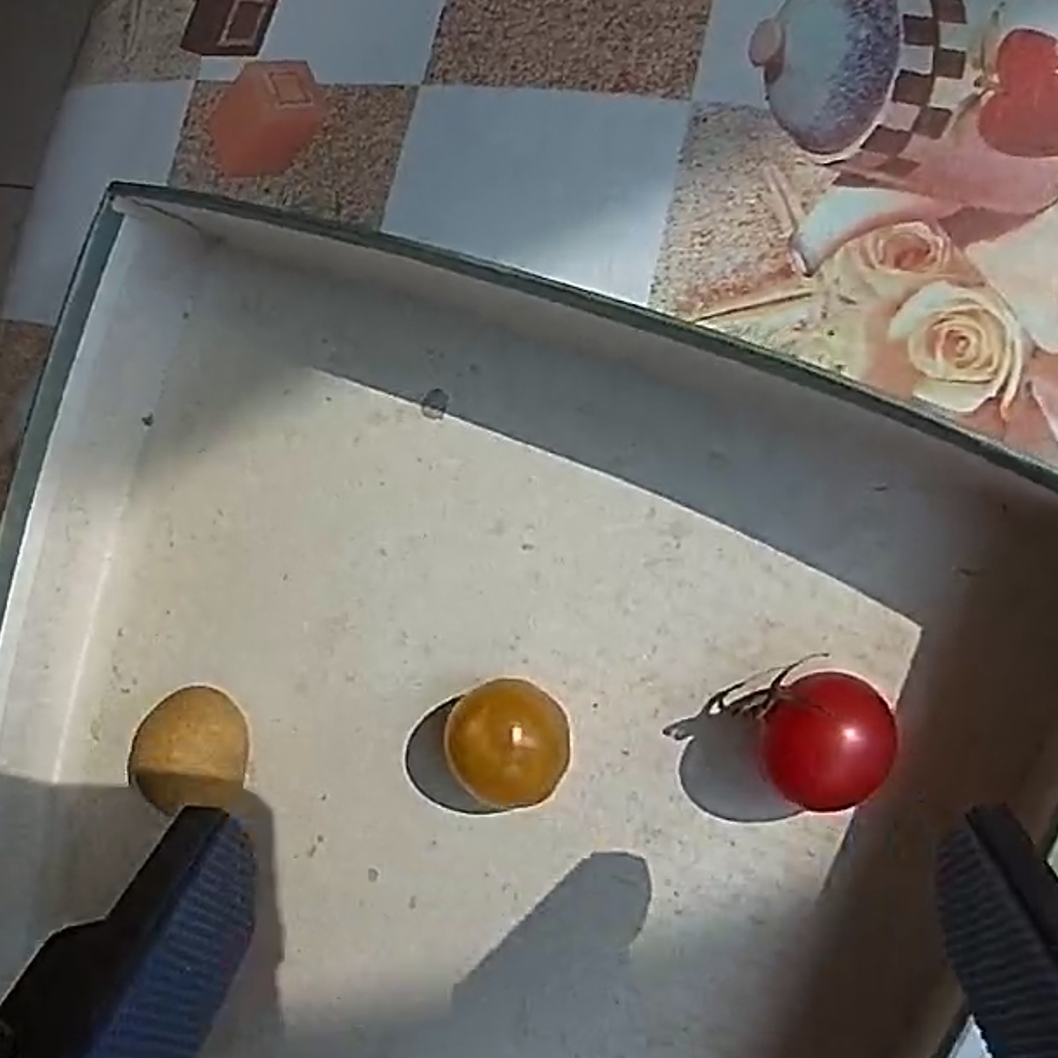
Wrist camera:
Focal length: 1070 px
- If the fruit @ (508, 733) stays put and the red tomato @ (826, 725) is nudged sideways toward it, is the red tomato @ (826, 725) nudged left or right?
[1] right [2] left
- 2
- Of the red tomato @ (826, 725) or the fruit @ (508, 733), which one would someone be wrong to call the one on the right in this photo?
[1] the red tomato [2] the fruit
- 2
